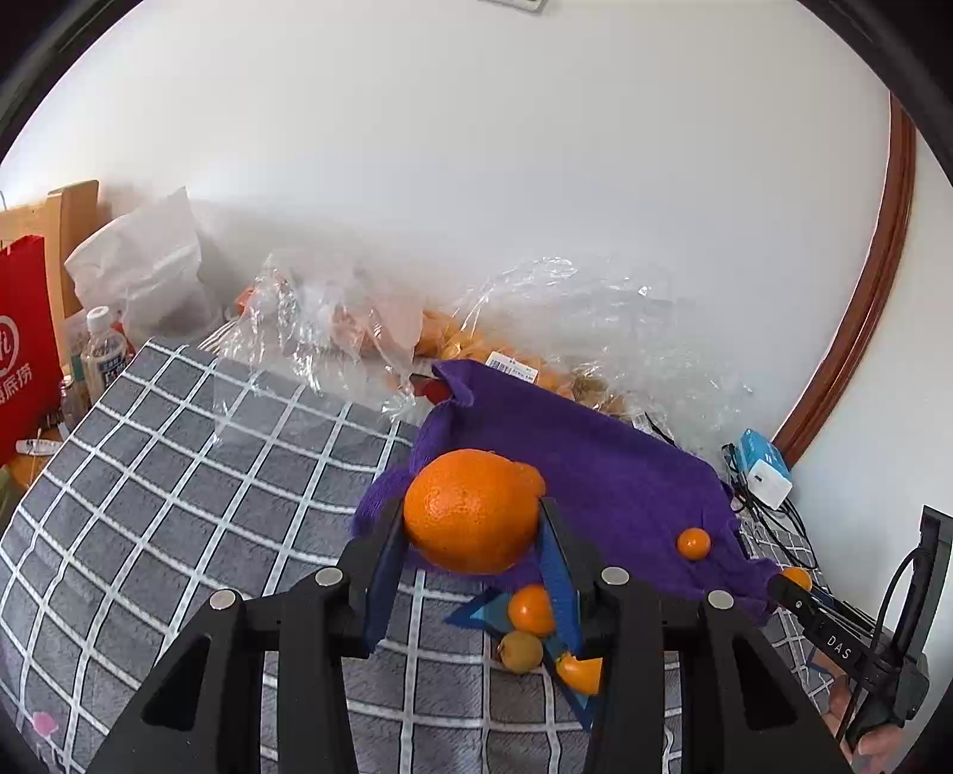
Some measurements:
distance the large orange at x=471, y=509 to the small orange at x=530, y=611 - 125 mm.
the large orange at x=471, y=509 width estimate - 40 mm.
